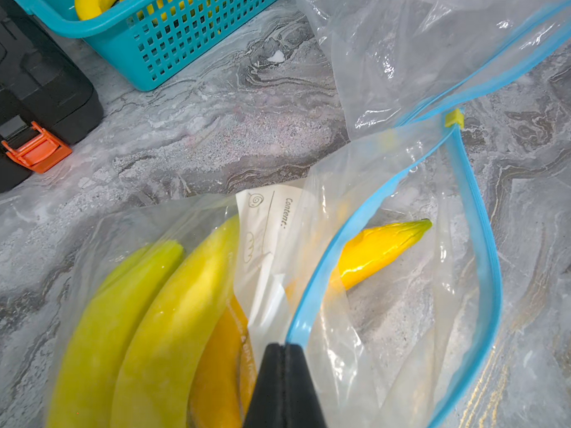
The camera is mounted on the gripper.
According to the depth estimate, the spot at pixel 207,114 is 30.7 centimetres from the camera.
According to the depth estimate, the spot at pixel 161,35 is 27.3 centimetres from the camera.
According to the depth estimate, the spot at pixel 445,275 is 24.4 centimetres from the camera.
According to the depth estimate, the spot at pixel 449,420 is 20.8 centimetres from the camera.
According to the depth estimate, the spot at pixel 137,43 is 25.8 centimetres from the camera.
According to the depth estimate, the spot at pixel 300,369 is 8.2 centimetres from the camera.
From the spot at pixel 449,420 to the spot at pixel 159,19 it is 39.5 centimetres.
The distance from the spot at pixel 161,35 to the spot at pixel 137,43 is 2.7 centimetres.
